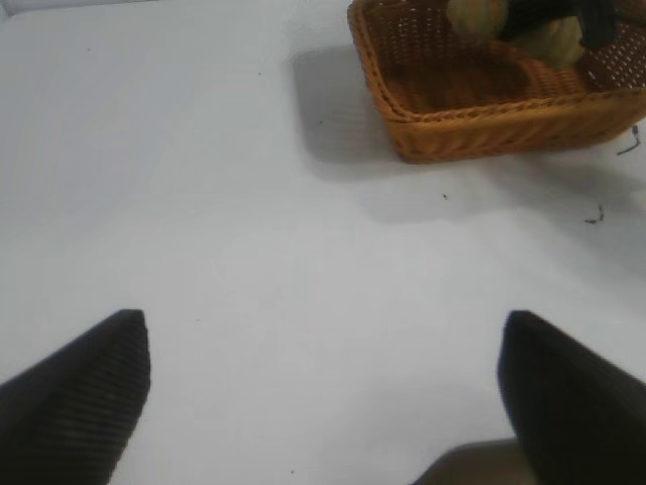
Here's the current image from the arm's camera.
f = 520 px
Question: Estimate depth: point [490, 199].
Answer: The depth is 42.3 centimeters.

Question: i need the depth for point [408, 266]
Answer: The camera is 38.6 centimeters from point [408, 266].

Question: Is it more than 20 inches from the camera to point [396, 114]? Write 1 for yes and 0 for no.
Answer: 0

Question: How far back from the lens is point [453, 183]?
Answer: Roughly 43.3 centimeters.

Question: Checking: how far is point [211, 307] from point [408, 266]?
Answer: My estimate is 14.5 centimeters.

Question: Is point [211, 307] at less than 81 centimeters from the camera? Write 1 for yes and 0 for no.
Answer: 1

